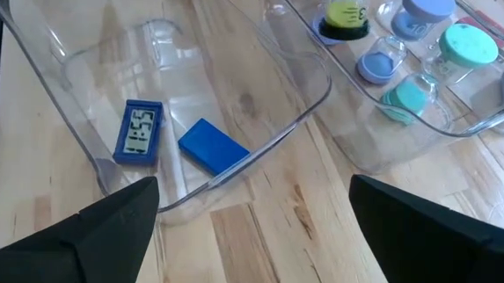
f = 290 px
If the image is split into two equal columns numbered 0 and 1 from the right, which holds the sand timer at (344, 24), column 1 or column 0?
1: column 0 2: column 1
1
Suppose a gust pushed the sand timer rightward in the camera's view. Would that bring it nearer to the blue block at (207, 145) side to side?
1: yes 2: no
2
